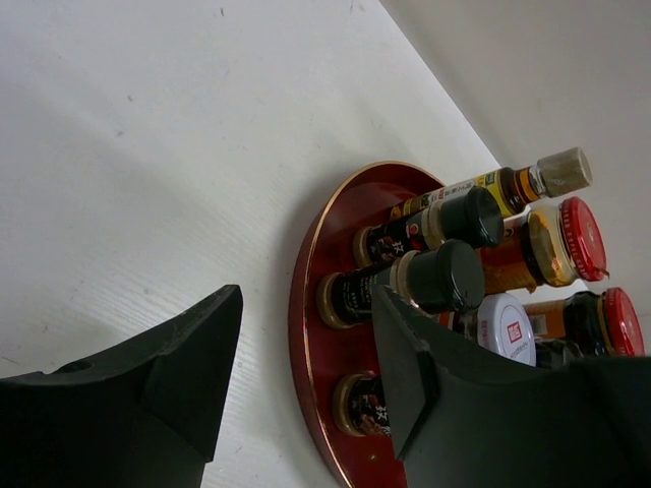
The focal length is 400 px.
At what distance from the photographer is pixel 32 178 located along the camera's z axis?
0.181m

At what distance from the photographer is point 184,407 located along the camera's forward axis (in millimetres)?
92

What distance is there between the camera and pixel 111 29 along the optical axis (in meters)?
0.224

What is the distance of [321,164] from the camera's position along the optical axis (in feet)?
1.048

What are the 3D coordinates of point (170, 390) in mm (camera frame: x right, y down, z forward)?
(-31, 30, 84)

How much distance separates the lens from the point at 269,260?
0.261 metres

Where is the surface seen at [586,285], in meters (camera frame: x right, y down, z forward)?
(0.521, 0.069, 0.762)

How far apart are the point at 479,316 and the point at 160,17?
0.276m

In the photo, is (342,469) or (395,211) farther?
(395,211)

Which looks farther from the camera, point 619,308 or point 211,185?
point 619,308

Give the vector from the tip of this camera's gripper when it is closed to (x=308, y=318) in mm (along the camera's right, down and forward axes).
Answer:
(-2, 30, 117)

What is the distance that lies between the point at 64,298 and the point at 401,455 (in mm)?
160

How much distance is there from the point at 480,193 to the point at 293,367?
16.1cm

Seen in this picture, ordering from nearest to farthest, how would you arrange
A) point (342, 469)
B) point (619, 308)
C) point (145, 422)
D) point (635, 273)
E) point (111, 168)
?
point (145, 422)
point (111, 168)
point (342, 469)
point (619, 308)
point (635, 273)

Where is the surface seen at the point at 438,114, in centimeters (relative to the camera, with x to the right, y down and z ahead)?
(15.1, -16.9, 49.2)

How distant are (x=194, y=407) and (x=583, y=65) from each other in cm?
56.8

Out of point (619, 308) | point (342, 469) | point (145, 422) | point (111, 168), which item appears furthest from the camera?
point (619, 308)

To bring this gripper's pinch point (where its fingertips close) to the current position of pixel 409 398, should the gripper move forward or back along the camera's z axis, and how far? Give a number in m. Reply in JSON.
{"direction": "back", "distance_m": 0.060}

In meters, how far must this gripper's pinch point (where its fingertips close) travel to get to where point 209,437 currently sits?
0.059

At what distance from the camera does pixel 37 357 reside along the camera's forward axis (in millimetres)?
166

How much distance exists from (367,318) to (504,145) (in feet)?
1.516

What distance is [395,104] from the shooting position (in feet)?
1.387

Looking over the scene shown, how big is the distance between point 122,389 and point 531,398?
59mm

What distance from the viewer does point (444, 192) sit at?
0.320m

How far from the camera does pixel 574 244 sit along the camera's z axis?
0.276 m

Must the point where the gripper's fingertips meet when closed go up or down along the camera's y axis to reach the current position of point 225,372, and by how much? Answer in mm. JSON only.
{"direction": "down", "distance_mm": 24}

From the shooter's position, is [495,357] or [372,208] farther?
[372,208]
